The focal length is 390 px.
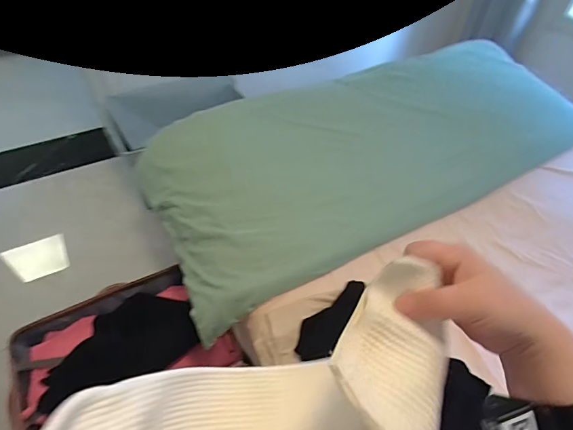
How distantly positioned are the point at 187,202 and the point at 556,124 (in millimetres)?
1341

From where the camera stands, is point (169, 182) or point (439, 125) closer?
point (169, 182)

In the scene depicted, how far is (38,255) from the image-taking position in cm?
197.7

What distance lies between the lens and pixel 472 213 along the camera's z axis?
1.242 metres

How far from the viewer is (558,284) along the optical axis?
1088 mm

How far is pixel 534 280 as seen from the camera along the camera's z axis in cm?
109.2

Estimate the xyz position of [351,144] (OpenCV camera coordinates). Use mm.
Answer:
(226, -241, 1318)

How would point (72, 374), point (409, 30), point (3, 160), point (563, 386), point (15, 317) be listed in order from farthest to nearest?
point (409, 30) > point (3, 160) > point (15, 317) > point (72, 374) > point (563, 386)

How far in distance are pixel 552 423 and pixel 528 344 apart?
2.25 inches

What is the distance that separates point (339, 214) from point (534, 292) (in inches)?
24.48

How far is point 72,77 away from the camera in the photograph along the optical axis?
2.344m

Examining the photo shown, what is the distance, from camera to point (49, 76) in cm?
238.1

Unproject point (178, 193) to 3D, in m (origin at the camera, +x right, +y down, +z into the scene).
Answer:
(-0.329, -0.066, 1.243)

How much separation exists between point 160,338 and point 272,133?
786 mm

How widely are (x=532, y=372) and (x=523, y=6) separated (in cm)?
236.8

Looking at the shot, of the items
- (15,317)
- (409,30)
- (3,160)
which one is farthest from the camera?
(409,30)

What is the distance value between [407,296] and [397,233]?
0.933 metres

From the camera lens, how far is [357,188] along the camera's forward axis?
50.32 inches

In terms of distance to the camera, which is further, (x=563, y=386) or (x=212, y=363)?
(x=212, y=363)

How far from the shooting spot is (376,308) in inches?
11.27

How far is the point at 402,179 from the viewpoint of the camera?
1.250m

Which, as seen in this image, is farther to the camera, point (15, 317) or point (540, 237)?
point (15, 317)

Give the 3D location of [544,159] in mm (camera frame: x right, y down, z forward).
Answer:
(965, -209, 1366)
